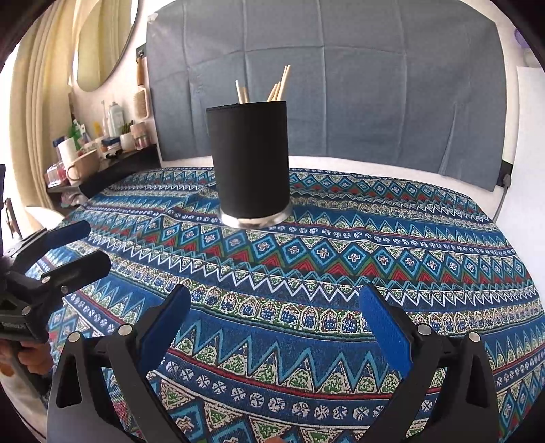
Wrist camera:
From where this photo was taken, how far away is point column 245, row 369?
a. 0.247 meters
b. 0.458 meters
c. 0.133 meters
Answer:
c
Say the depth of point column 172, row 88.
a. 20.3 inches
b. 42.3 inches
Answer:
a
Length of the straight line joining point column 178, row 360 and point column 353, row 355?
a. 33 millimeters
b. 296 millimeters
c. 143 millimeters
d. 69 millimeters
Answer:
c
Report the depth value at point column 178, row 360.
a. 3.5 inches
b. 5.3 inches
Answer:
b
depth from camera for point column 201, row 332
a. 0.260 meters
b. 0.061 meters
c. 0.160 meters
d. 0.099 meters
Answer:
c
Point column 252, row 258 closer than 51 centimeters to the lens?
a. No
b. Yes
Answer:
b
